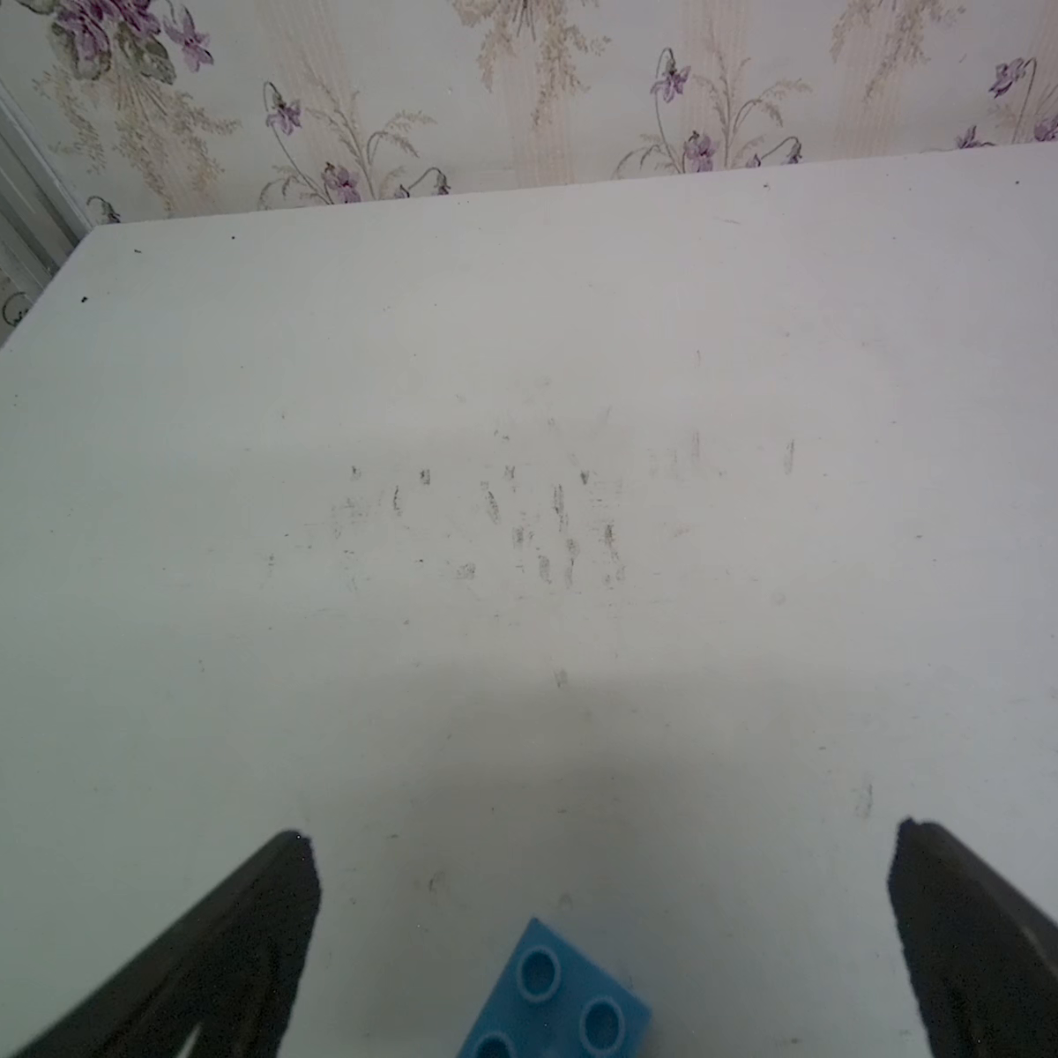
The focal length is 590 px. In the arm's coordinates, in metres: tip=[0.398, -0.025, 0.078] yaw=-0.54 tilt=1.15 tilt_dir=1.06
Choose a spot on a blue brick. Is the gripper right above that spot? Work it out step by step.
Blue brick: at (559, 1011)
Going straight down, the gripper lands at: (630, 919)
Offset right in the picture ≈ -0.014 m
Offset up in the picture ≈ -0.018 m
Picture right, in the arm's axes = (cos(yaw), sin(yaw)) = (cos(-0.54), sin(-0.54)) = (0.858, -0.514)
Picture up, in the arm's axes = (-sin(yaw), cos(yaw)) = (0.514, 0.858)
Move = offset right × picture right + offset up × picture up = -0.014 × (0.858, -0.514) + (-0.018) × (0.514, 0.858) = (-0.021, -0.008) m
Goal = tip + move = (0.398, -0.025) + (-0.021, -0.008) = (0.377, -0.033) m
Length of the move = √((-0.021)² + (-0.008)²) = 0.022 m
Lined up (within 0.02 m)? 0.022 ≥ 0.02, so no
